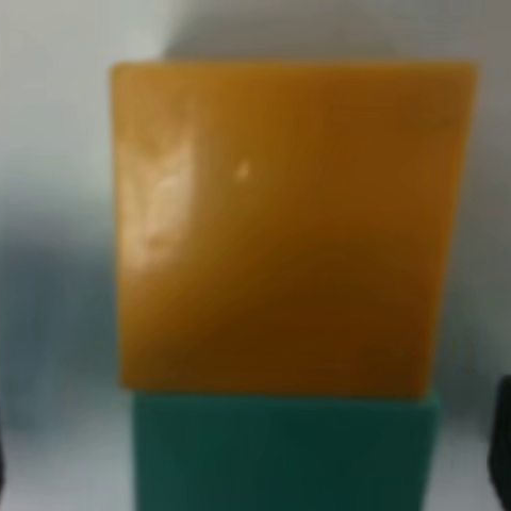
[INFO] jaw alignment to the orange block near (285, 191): Right by 0.7 centimetres; up by 4.6 centimetres
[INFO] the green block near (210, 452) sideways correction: Left by 0.4 centimetres
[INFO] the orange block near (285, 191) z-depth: 9.5 centimetres
